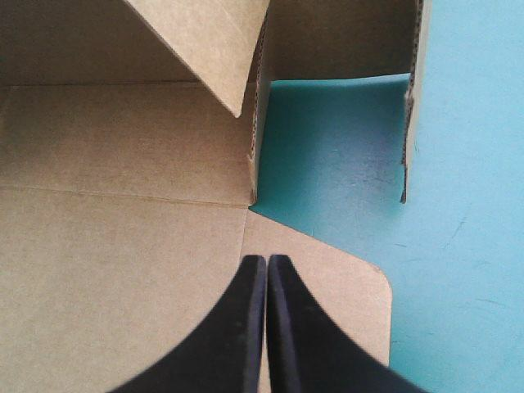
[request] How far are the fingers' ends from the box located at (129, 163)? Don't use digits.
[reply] twenty-two centimetres
